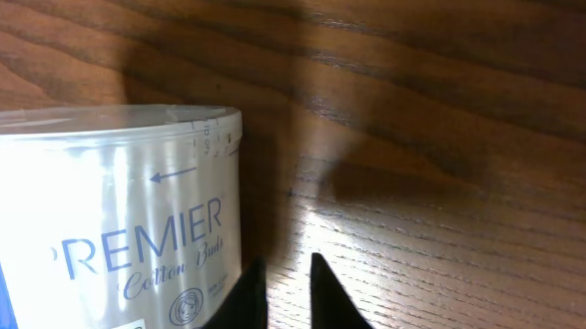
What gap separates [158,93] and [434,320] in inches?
5.36

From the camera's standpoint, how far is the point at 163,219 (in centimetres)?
9.5

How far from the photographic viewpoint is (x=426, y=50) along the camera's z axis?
9.9 centimetres

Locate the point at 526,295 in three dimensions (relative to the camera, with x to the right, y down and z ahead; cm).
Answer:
(7.5, 4.2, 10.4)

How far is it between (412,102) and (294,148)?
0.042 m

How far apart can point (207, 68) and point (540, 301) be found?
0.138 meters

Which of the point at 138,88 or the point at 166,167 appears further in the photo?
the point at 138,88

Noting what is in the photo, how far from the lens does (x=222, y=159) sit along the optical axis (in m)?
0.110

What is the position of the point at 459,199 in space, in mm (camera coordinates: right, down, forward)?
(53, 11, 105)

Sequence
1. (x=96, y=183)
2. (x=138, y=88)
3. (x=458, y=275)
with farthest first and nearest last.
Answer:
(x=138, y=88)
(x=458, y=275)
(x=96, y=183)

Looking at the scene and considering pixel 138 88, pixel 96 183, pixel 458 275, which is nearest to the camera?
pixel 96 183

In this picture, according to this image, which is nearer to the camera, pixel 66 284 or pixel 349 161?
pixel 66 284

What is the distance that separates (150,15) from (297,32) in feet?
0.202

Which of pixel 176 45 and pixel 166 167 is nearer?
pixel 166 167

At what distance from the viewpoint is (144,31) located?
127mm

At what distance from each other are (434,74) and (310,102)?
0.040 meters

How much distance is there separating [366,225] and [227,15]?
91 mm

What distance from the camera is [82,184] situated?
0.273ft

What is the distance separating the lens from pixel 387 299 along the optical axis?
11.9cm

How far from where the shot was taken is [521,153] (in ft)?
0.318

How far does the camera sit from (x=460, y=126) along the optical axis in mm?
101

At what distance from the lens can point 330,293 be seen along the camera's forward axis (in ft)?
0.232

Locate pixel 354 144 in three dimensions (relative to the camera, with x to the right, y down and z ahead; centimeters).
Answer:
(2.1, -0.7, 11.1)
